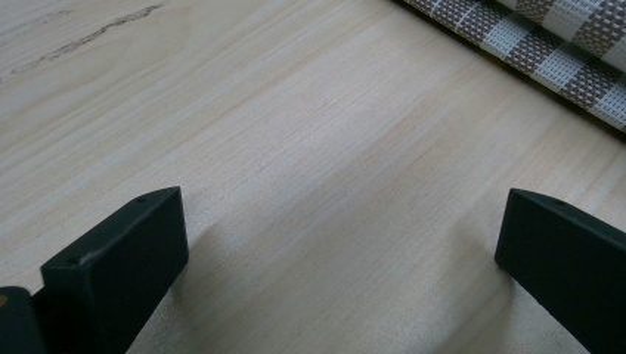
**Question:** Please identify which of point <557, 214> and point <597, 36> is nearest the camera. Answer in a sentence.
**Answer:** That would be point <557, 214>.

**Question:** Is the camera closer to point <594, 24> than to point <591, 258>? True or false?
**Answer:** false

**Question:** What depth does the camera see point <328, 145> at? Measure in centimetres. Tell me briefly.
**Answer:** 11.8 cm from the camera.

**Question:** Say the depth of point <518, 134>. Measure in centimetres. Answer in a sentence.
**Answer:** I'd estimate 12.0 cm.

